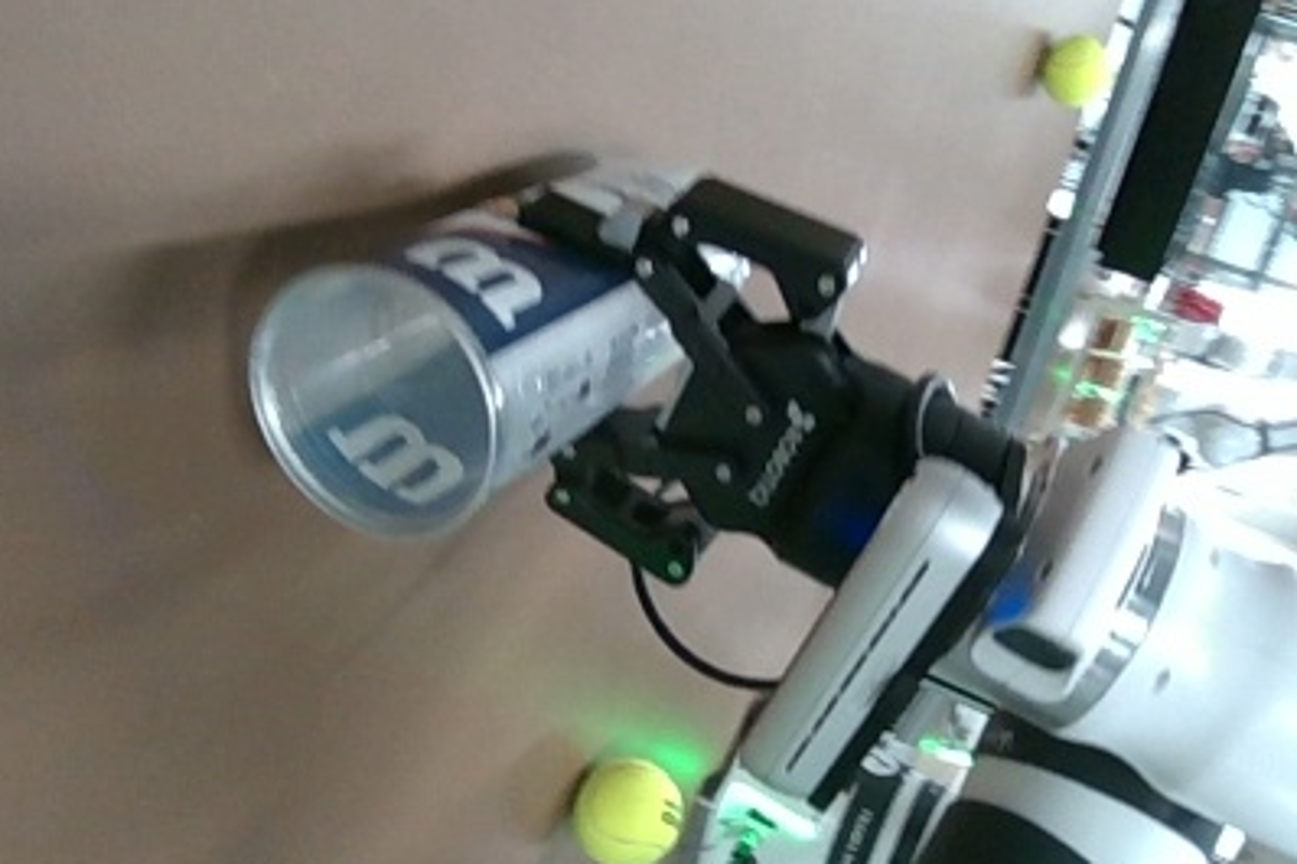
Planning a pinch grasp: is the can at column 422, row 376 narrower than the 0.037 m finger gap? No
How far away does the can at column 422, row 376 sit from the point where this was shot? 34.0 cm
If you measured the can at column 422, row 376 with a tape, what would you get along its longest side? 11.0 cm
